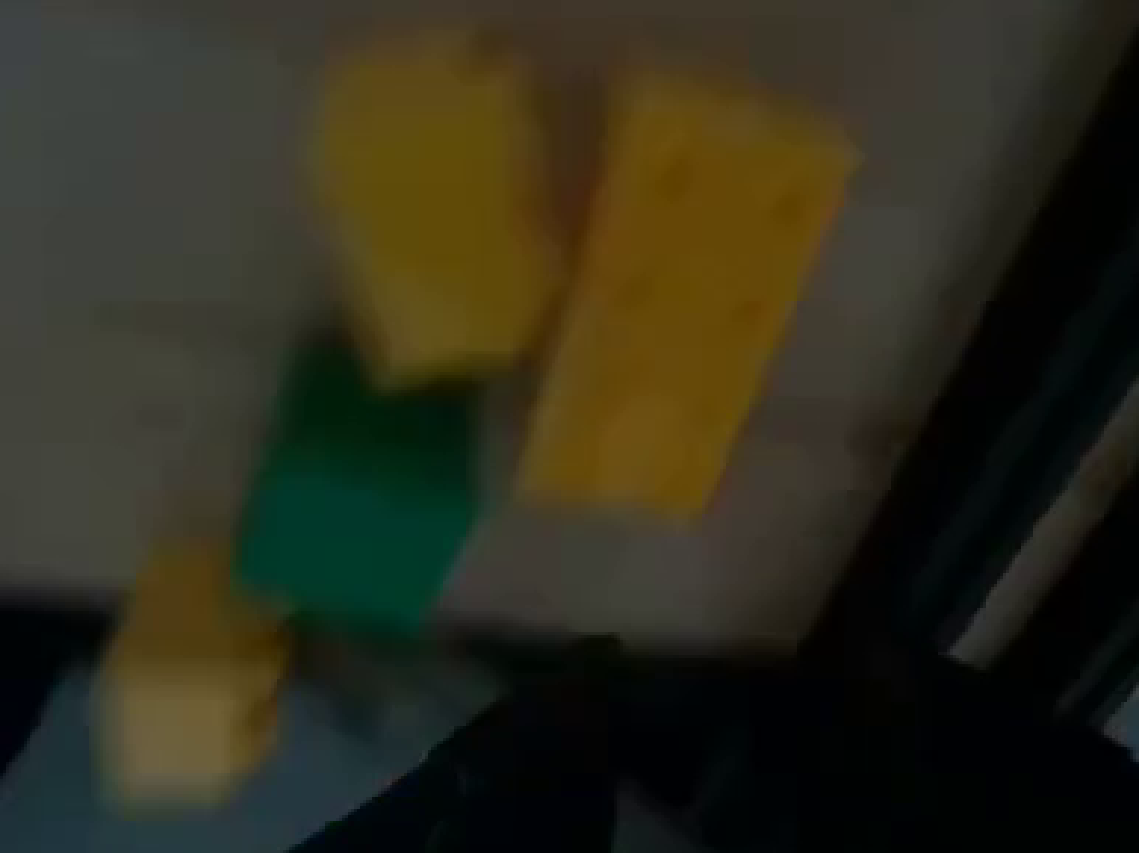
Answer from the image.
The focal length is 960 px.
longest side of the yellow block at (724,163): 2.6 inches.
